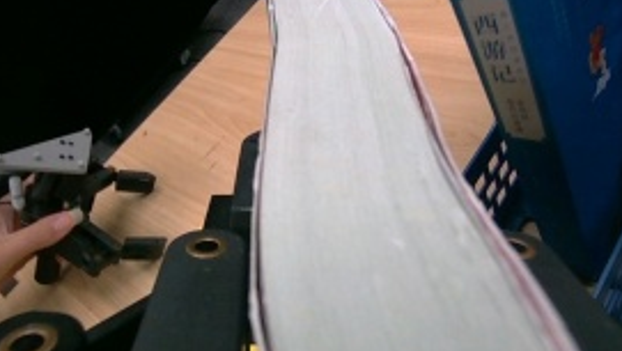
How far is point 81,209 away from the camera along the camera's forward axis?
0.463 m

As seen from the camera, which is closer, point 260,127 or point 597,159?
point 597,159

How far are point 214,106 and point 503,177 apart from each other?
0.366m

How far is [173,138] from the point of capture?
587 mm

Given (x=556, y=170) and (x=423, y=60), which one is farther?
(x=423, y=60)

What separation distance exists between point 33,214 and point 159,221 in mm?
119

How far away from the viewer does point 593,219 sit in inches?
11.14

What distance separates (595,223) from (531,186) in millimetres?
47

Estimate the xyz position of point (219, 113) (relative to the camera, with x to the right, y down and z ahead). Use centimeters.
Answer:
(-10.9, -7.4, 58.1)

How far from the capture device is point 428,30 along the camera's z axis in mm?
521

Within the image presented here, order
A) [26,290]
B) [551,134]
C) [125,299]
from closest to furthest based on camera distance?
[551,134] < [125,299] < [26,290]

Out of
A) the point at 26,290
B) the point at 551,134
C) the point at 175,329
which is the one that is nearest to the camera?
the point at 175,329

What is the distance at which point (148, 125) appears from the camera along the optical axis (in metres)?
0.628

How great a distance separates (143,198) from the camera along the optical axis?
541 mm

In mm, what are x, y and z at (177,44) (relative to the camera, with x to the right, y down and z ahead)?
(-480, -471, 1741)

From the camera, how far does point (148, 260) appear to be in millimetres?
463

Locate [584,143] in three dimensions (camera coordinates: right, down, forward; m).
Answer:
(0.135, -0.016, 0.253)

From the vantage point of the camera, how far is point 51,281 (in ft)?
1.665

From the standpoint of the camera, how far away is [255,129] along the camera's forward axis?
1.760ft

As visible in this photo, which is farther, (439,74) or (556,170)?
(439,74)

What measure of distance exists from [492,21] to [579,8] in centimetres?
4.9

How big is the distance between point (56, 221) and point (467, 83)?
38.5 centimetres

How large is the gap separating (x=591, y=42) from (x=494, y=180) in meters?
0.113
